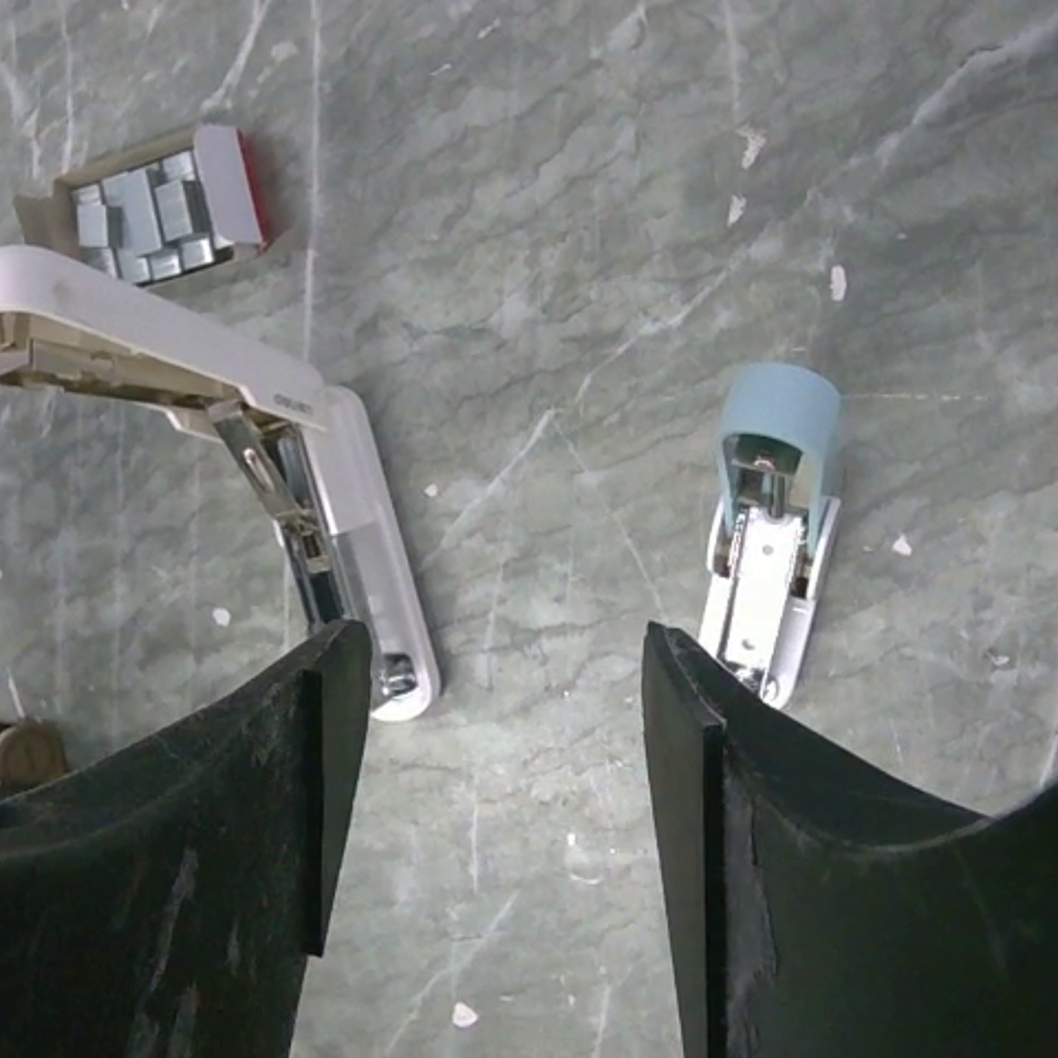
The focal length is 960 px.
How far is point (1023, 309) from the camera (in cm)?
22.2
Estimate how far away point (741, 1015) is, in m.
0.08
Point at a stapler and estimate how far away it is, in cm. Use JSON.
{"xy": [73, 331], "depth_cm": 20.2}
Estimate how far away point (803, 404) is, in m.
0.18
